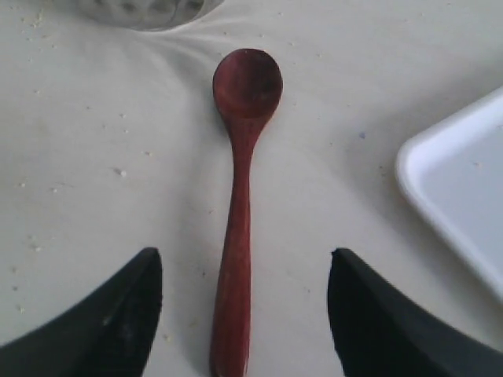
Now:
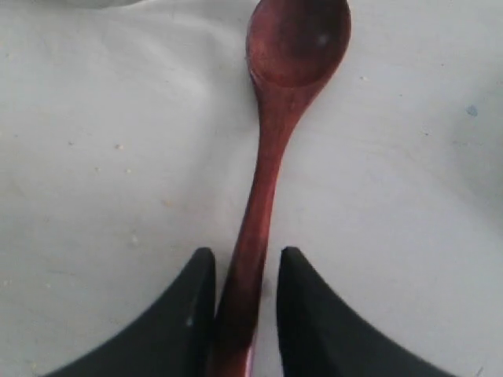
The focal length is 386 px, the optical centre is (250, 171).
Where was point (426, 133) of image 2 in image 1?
[331, 143]
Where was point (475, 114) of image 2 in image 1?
[363, 137]
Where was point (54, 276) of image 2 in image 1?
[61, 186]
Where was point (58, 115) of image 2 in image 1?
[82, 89]
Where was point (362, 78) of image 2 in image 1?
[295, 104]
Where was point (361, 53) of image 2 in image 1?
[297, 90]
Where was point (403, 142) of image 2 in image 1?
[315, 145]
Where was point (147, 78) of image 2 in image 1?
[150, 78]
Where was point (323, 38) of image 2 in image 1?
[273, 73]
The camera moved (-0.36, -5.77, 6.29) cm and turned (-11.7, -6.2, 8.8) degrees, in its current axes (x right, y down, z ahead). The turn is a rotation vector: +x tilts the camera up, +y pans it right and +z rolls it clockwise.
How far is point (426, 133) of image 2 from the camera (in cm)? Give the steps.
Match in image 1: (331, 143)
Lens distortion: small
Corrected for the turn = (331, 143) rotated by (11.7, 6.2, -8.8) degrees = (368, 43)
Parallax in y = 43 - 133 = -90 px
Pixels from centre = 43 - 171 = -128 px
Depth = (focal length * move down - pixels from centre * move ahead) / parallax = (386 * (-5.77) - (-128) * 6.29) / (-90) = (-2227.22 - (-805.12)) / (-90) = -1422.1 / (-90) = 15.8 cm
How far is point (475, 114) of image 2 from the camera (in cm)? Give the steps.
Match in image 1: (363, 137)
Lens distortion: small
Corrected for the turn = (363, 137) rotated by (11.7, 6.2, -8.8) degrees = (403, 30)
Parallax in y = 30 - 114 = -84 px
Pixels from centre = 30 - 171 = -141 px
Depth = (focal length * move down - pixels from centre * move ahead) / parallax = (386 * (-5.77) - (-141) * 6.29) / (-84) = (-2227.22 - (-886.89)) / (-84) = -1340.33 / (-84) = 16.0 cm
